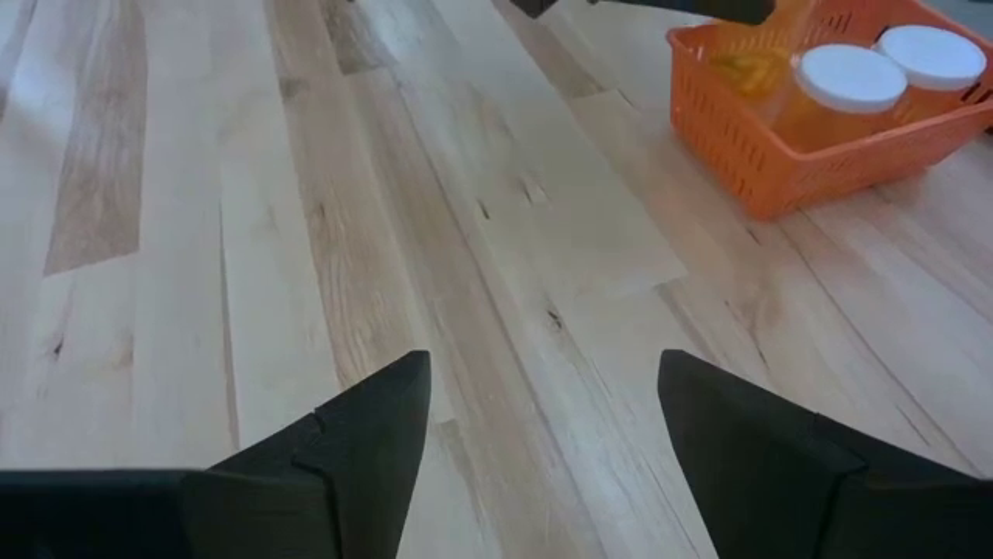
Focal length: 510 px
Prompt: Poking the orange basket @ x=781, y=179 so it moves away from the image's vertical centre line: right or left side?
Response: Left.

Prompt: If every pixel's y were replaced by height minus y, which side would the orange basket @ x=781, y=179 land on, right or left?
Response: Right.

